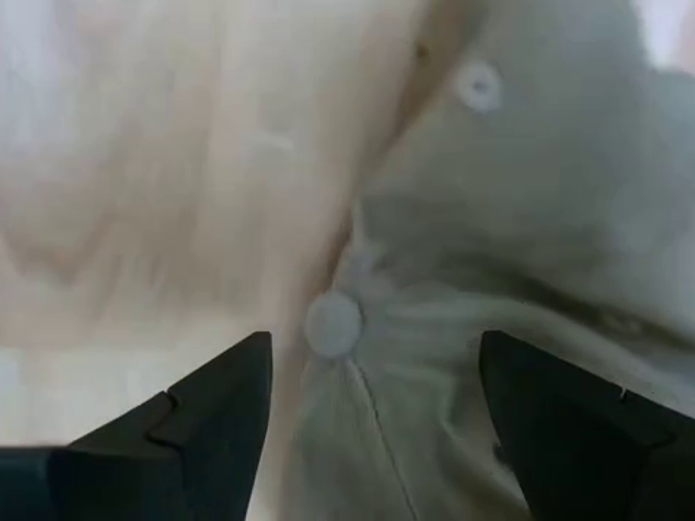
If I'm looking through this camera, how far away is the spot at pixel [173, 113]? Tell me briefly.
Somewhere near 104 millimeters.
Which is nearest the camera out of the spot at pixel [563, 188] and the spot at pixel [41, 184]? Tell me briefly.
the spot at pixel [41, 184]
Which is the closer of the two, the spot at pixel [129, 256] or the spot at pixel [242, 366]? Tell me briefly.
the spot at pixel [242, 366]
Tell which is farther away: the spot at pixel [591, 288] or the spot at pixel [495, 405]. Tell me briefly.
The more distant is the spot at pixel [591, 288].
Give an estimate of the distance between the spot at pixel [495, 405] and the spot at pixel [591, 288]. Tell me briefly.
~56 millimeters
